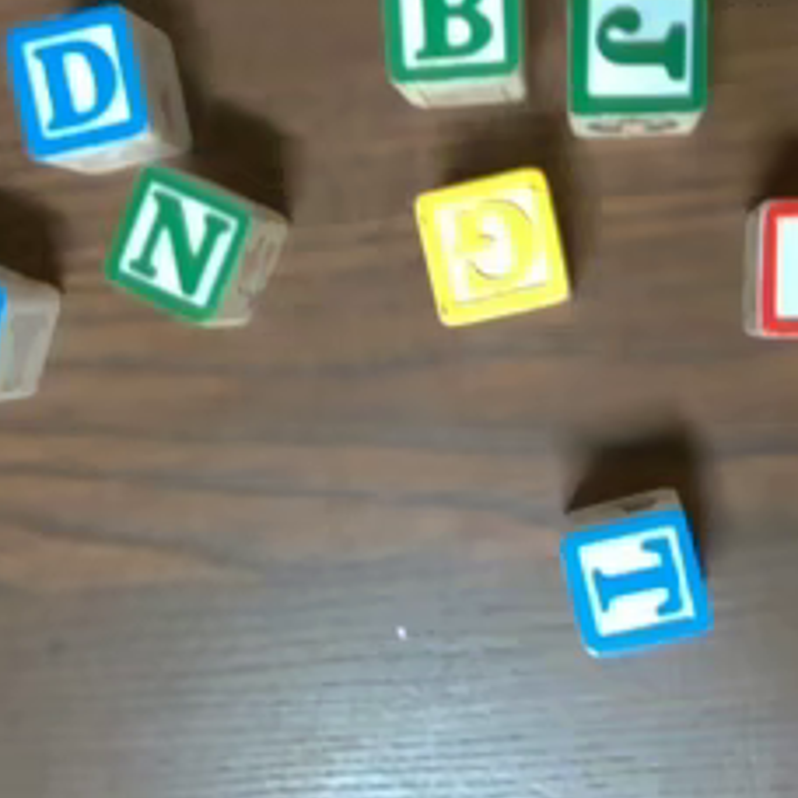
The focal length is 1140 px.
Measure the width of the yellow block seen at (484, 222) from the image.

About 1.2 inches.

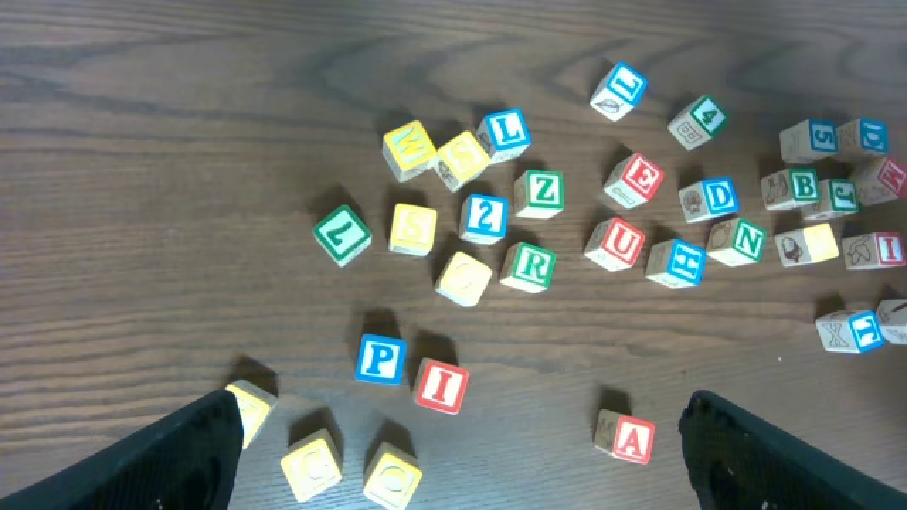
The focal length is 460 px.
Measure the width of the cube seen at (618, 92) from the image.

About 1.4 inches.

